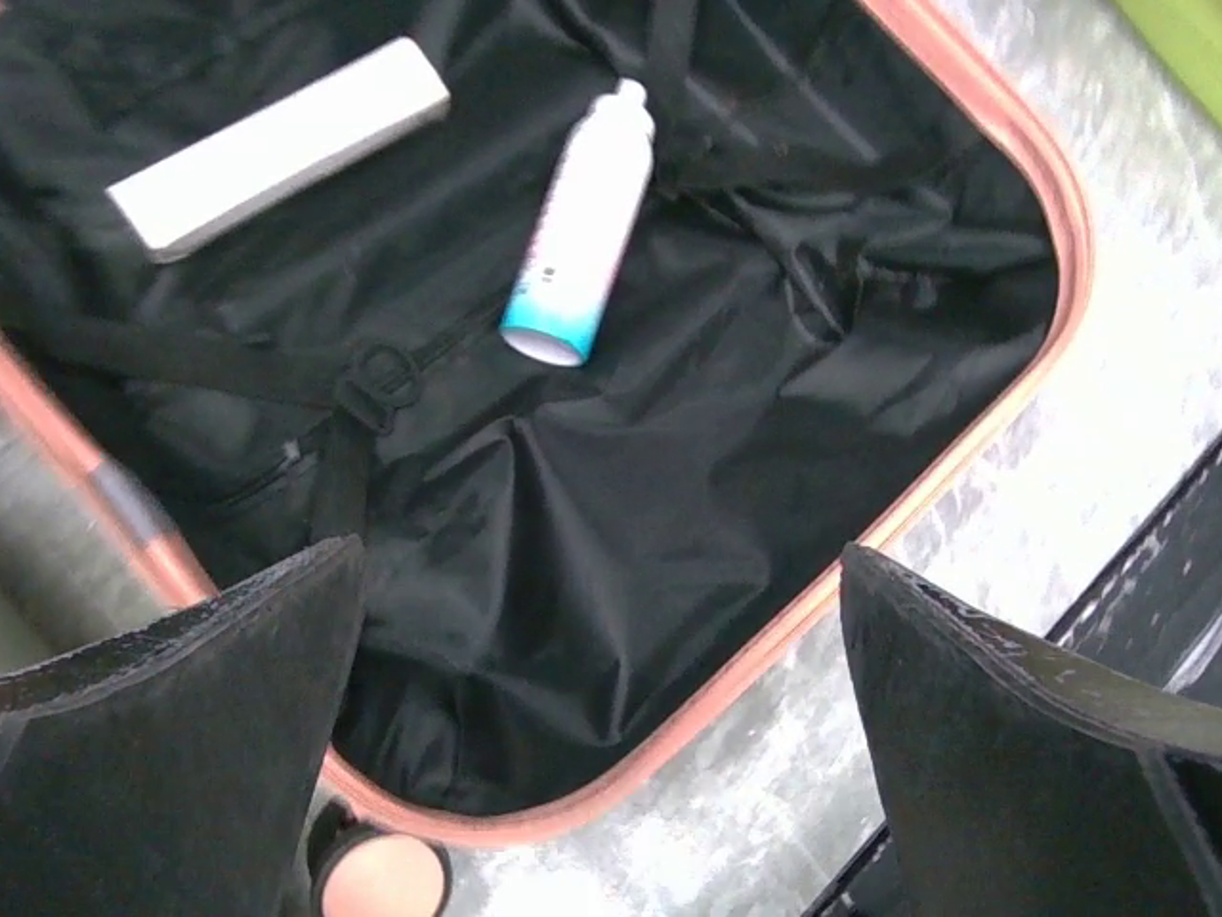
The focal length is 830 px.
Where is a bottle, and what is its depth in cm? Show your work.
Pixel: (602, 170)
Endpoints: (544, 205), (628, 236)
Size in the image = sqrt((628 - 544)^2 + (236 - 205)^2) = 90 px
Physical size: about 4.5 cm
Distance from the camera = focal length * physical size / size in the image = 830 * 4.5 / 90 = 41.5 cm
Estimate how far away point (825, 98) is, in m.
0.447
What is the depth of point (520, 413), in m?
0.401
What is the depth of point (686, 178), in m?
0.443
